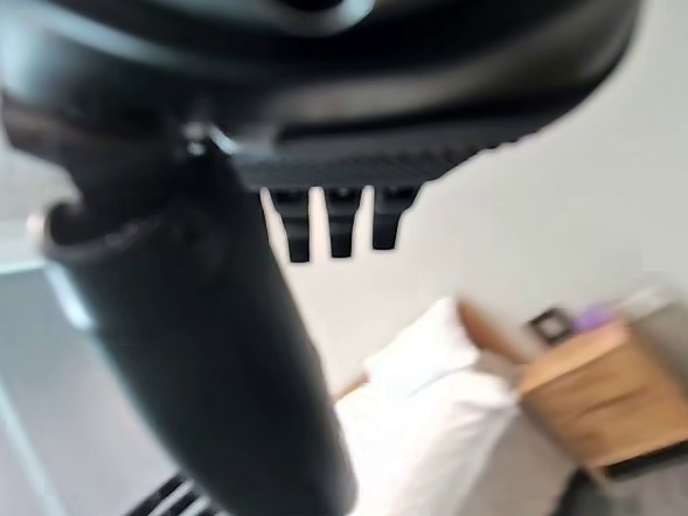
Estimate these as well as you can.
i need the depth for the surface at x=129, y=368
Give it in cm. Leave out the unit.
7.2
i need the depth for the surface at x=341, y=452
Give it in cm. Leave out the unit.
11.0
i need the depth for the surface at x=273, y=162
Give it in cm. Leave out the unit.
7.0
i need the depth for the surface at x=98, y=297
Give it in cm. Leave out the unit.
6.7
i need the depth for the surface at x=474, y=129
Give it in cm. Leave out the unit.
6.5
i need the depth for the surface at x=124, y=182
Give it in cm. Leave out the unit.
6.1
